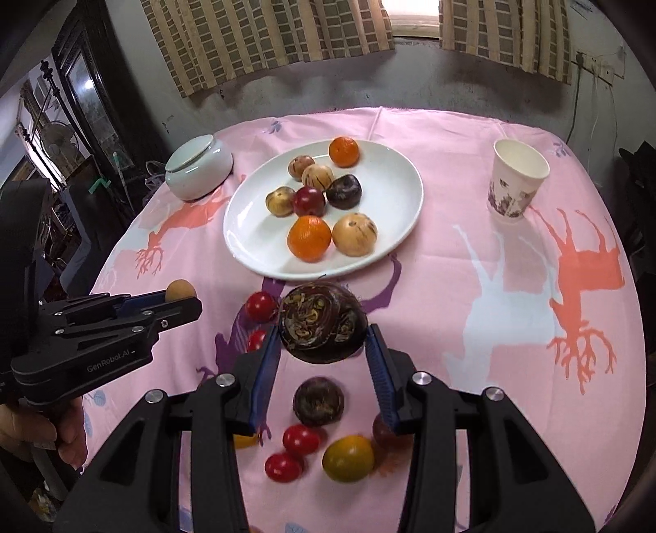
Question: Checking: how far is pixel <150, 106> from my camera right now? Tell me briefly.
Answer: Maybe 94.0 cm.

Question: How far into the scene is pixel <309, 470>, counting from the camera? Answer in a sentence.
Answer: It's 16.4 cm away.

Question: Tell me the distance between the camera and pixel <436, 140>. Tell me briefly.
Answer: Roughly 34.8 cm from the viewpoint.

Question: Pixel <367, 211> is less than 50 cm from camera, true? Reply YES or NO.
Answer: YES

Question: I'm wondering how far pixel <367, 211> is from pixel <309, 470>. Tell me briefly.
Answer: Looks like 28.2 cm.

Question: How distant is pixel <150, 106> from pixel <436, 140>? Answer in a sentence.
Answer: I'd say 147.7 cm.

